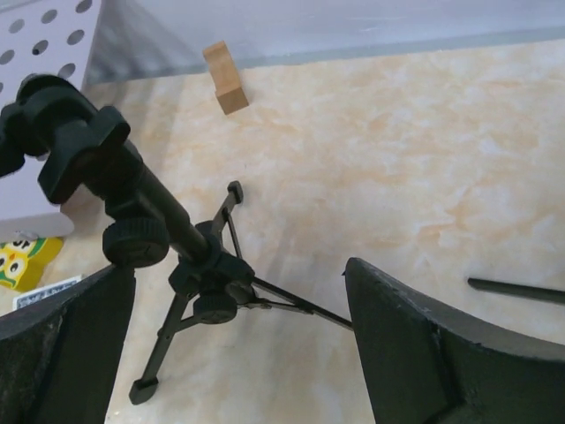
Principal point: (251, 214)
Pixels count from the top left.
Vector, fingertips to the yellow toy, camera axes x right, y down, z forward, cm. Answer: (-20.0, 2.5, 18.0)
